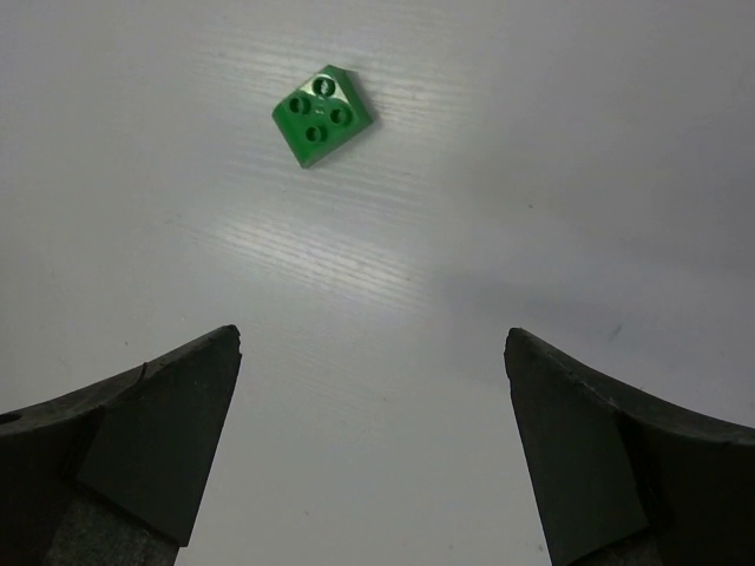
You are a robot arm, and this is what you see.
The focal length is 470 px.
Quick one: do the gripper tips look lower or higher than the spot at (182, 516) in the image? In the image, the gripper tips appear higher than the spot at (182, 516).
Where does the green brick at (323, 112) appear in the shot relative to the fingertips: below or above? In the shot, the green brick at (323, 112) is above the fingertips.
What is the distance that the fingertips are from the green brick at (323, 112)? 5 inches from the fingertips.
